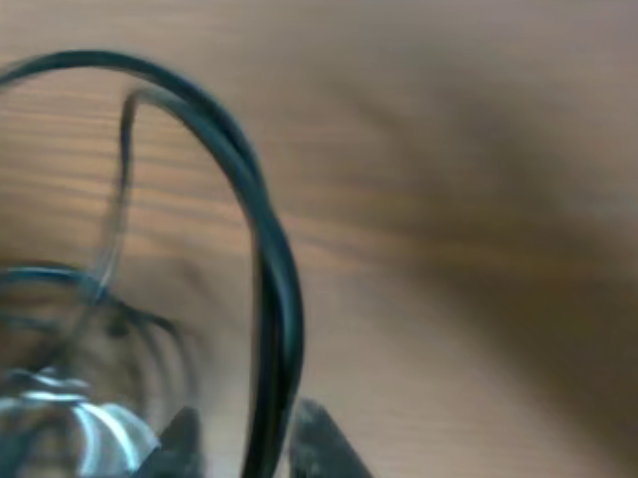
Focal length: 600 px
How far from the camera would you say the spot at x=523, y=118 is?
[1] 24.3 cm
[2] 59.6 cm
[3] 38.0 cm
[4] 93.4 cm
[3] 38.0 cm
Verify: the spot at x=74, y=83 has smaller depth from the camera than the spot at x=343, y=456.
[1] No
[2] Yes
[1] No
Range to the spot at x=200, y=184?
[1] 35.5 cm
[2] 23.9 cm
[1] 35.5 cm
I need to know if the spot at x=404, y=32 is closer than 20 cm to the camera.
[1] Yes
[2] No
[2] No
